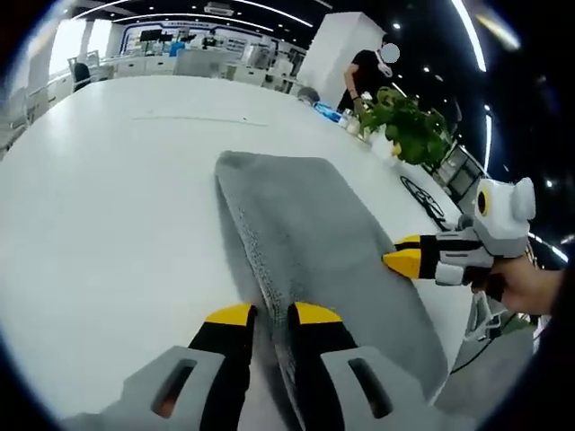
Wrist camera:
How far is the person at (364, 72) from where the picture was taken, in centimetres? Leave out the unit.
105.4
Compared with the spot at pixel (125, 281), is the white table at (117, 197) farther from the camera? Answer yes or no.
yes
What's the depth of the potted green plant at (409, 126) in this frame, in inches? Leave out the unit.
18.2
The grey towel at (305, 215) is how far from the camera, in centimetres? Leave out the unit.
18.4
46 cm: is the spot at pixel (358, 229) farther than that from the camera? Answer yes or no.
no
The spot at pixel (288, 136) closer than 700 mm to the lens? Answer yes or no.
yes
